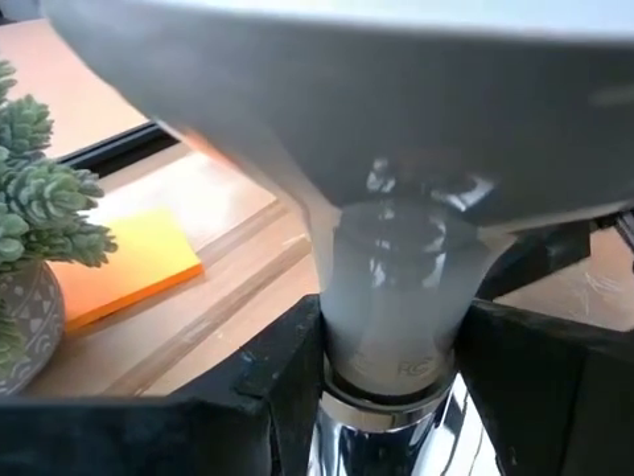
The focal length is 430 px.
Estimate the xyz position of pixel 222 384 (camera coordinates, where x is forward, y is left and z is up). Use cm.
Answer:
(6.2, 1.4, -2.1)

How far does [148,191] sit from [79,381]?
0.166 m

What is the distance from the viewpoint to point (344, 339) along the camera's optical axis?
9.0cm

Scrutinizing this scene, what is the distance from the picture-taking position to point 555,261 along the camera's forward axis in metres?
0.185

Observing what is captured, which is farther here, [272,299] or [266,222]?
[266,222]

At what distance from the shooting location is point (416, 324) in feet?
0.265

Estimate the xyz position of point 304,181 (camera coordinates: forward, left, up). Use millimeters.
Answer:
(62, 2, 8)

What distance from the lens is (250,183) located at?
0.327m

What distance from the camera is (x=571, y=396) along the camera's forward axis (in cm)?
5.9

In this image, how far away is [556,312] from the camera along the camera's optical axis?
0.206m

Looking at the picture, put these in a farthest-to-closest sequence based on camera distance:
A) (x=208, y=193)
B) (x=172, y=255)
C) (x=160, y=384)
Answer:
(x=208, y=193), (x=172, y=255), (x=160, y=384)

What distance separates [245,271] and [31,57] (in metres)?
0.645

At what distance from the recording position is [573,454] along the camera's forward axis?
0.059 meters

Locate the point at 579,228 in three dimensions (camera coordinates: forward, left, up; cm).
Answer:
(17.8, -11.3, 0.4)

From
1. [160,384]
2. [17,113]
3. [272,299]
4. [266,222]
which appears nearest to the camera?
[17,113]

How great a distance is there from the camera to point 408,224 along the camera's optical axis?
0.210 feet

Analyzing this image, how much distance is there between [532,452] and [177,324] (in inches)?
7.26

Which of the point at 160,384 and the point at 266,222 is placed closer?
the point at 160,384

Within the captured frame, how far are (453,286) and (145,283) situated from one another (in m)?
0.199

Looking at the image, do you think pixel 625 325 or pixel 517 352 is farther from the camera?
pixel 625 325

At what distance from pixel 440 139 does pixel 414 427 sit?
7.8cm

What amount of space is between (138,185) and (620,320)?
1.064ft

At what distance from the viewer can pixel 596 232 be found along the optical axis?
0.830 feet
